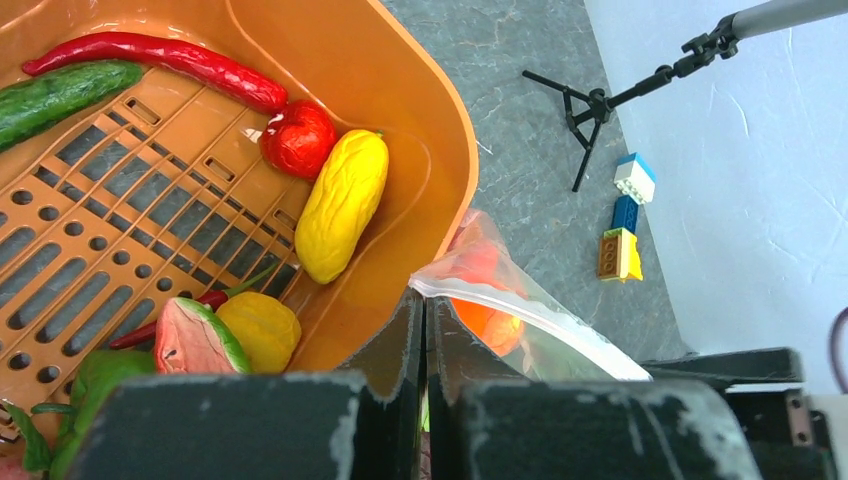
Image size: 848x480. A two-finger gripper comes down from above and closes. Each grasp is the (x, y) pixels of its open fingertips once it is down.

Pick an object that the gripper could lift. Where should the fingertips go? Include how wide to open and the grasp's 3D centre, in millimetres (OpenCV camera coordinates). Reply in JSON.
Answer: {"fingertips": [[605, 226], [619, 285]], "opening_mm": 90, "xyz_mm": [271, 22, 646]}

